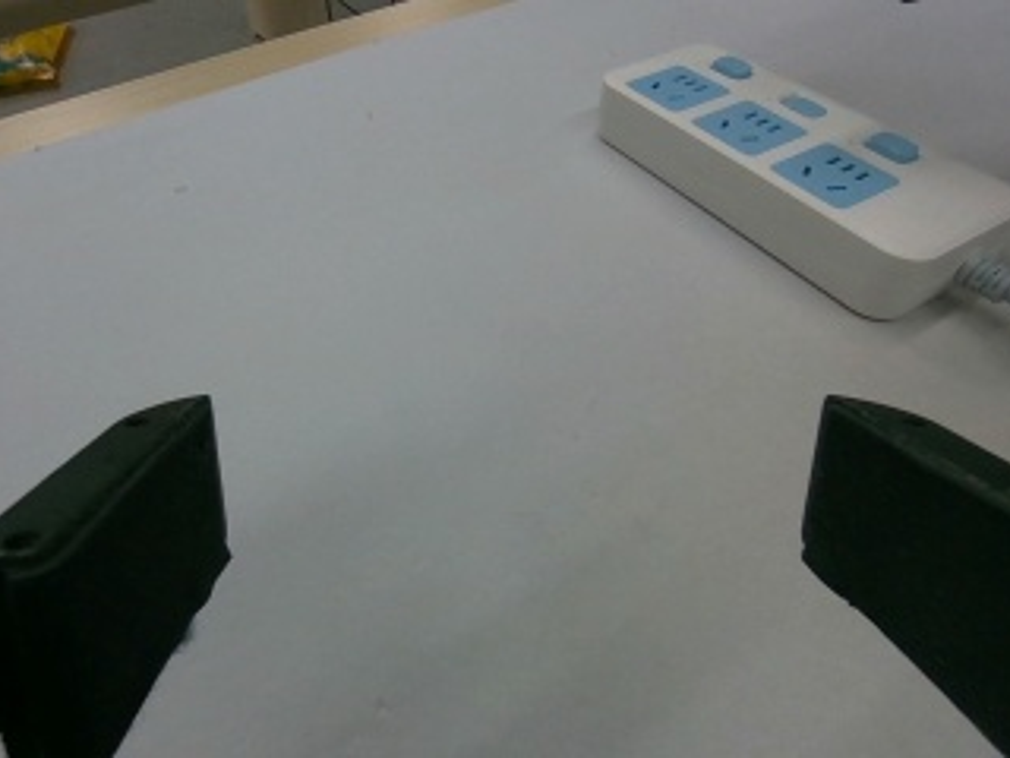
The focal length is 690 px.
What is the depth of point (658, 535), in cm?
19.4
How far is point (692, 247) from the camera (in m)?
0.28
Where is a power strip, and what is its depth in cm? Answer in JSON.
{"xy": [863, 210], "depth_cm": 24.0}
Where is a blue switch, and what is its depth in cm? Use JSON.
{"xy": [885, 143], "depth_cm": 26.7}
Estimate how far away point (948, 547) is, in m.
0.07
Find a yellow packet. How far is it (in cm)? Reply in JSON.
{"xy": [7, 61], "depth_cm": 195.4}
